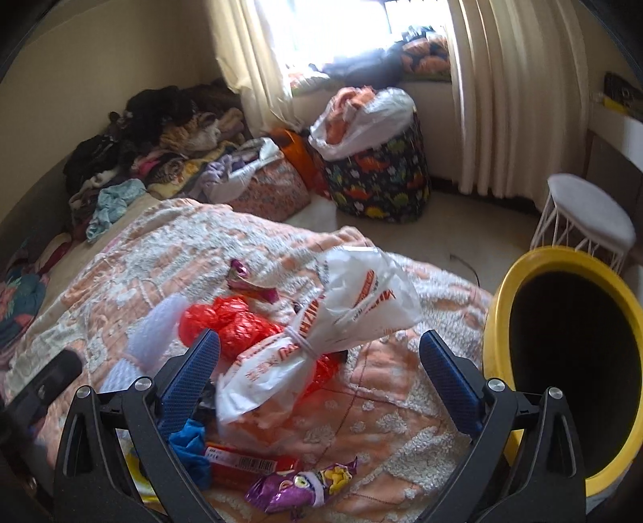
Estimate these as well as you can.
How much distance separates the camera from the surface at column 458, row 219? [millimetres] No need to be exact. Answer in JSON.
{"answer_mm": 1076}
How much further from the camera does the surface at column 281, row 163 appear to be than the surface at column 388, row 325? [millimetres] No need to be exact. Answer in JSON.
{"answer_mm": 1158}
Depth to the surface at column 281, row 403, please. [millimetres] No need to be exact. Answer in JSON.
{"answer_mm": 128}
